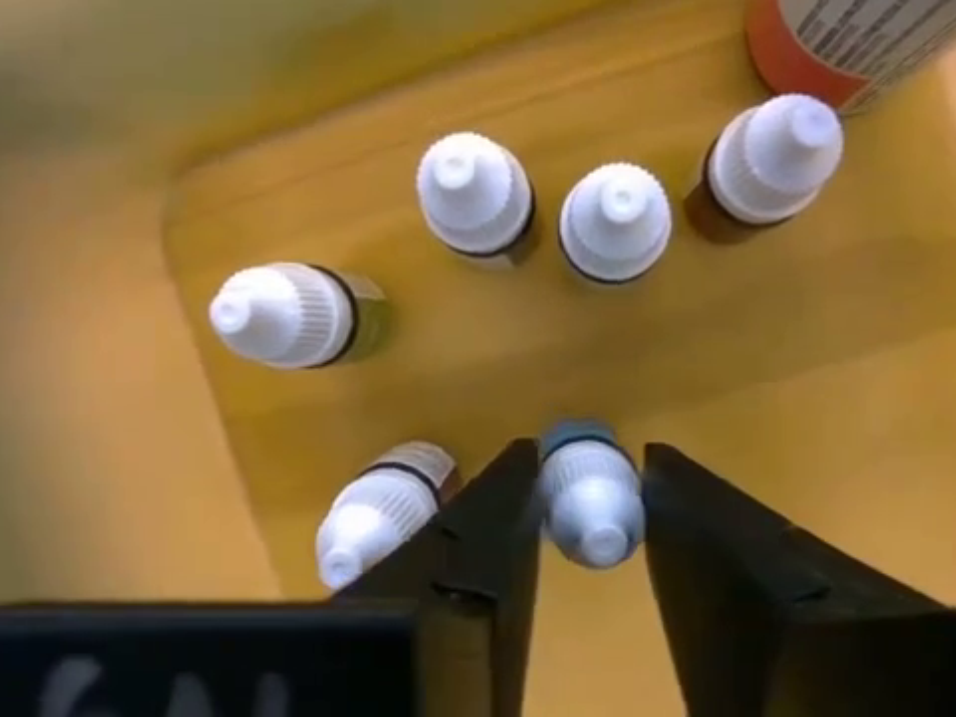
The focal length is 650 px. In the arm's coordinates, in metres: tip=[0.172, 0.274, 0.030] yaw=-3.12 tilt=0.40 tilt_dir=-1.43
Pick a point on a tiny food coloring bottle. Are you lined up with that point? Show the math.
Tiny food coloring bottle: at (594, 496)
Where the gripper would land: (602, 476)
Gap right in the image ≈ -0.002 m
Gap up in the image ≈ -0.001 m
Image right, in the arm's axes = (cos(yaw), sin(yaw)) = (cos(-3.12), sin(-3.12)) = (-1.000, -0.022)
Image up, in the arm's axes = (-sin(yaw), cos(yaw)) = (0.022, -1.000)
Move = gap right × image right + gap up × image up = -0.002 × (-1.000, -0.022) + (-0.001) × (0.022, -1.000) = (0.002, 0.001) m
Target = tip + move = (0.172, 0.274) + (0.002, 0.001) = (0.174, 0.275) m
Distance to move = √(0.002² + 0.001²) = 0.002 m
Lined up (within 0.02 m)? 0.002 < 0.02, so yes
